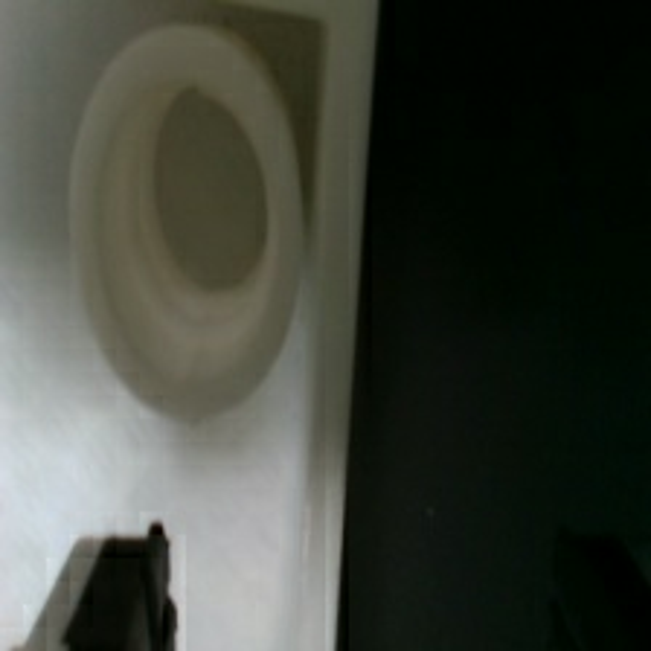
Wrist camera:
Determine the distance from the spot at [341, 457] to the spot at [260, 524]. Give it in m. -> It's about 0.021 m.
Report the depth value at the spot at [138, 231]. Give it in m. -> Its depth is about 0.085 m.
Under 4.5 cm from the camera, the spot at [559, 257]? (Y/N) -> N
